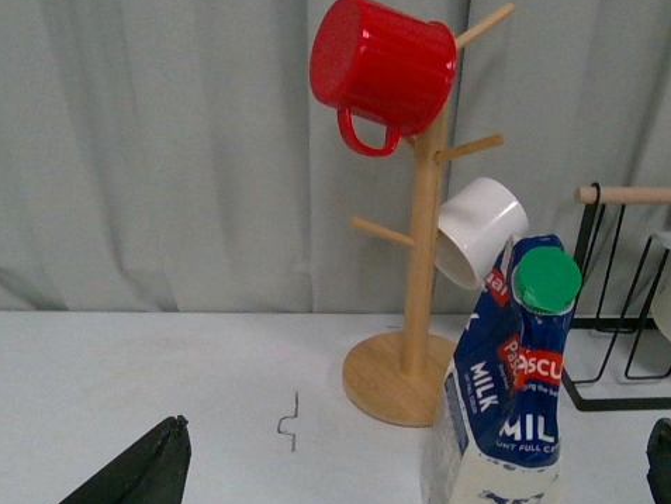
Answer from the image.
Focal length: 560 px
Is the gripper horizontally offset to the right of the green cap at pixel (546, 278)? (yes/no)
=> No.
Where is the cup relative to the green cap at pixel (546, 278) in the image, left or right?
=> Left.
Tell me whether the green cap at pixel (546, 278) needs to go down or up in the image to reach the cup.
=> Up.
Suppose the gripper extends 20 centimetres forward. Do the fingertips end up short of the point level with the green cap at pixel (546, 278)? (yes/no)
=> No.
